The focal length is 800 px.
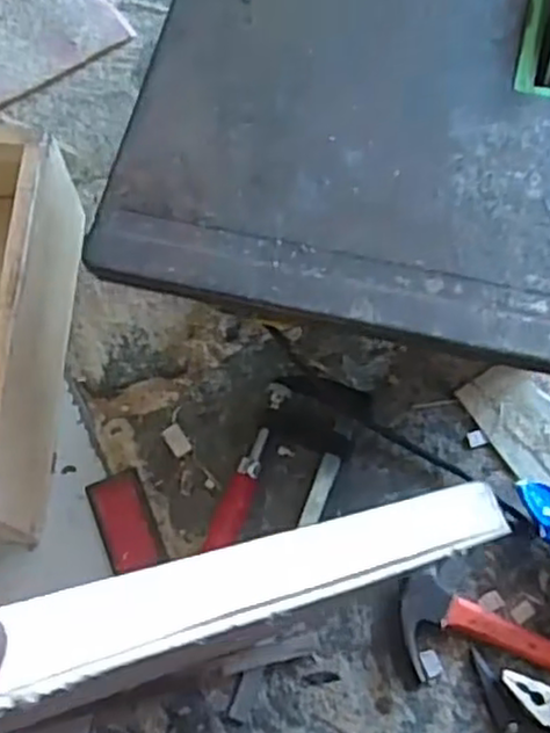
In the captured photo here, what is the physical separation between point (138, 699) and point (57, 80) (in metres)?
0.55

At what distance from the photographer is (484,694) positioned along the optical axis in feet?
1.83

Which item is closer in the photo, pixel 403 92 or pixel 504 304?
pixel 504 304

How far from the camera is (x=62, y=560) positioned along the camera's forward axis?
604 mm

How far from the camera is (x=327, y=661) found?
573 millimetres

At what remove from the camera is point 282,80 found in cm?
45.3

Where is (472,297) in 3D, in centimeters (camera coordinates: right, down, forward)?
(9.9, -3.5, 40.4)

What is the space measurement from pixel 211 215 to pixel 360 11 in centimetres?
15.5

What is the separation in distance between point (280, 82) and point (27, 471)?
1.024 feet

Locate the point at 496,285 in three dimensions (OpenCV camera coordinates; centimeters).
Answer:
(11.1, -4.1, 40.6)

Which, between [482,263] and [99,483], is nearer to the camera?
[482,263]

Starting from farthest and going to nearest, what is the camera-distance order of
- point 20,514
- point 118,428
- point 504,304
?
point 118,428 → point 20,514 → point 504,304

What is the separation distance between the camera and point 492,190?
42.3cm

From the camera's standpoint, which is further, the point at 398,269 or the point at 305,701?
the point at 305,701

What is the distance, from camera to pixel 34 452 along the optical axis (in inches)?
22.59

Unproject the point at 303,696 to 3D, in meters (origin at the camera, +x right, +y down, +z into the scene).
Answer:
(0.020, 0.235, 0.568)

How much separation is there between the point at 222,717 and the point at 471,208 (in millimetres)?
389

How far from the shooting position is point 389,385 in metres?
0.64

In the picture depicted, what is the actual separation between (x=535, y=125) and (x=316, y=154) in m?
0.12

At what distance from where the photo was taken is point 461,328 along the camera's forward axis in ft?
1.31

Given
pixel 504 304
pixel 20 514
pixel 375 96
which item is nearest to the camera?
pixel 504 304

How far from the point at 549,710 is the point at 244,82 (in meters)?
0.45

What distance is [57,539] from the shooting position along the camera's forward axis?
1.990 ft
